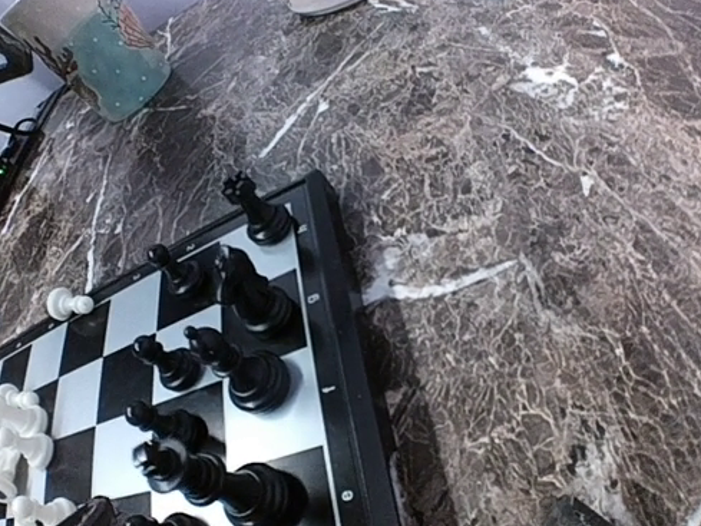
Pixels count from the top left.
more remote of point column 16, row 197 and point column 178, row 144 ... point column 16, row 197
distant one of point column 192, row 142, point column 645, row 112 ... point column 192, row 142
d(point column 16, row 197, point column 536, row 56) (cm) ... 47
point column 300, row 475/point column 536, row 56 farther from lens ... point column 536, row 56
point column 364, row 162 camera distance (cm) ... 21
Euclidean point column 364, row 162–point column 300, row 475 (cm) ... 13
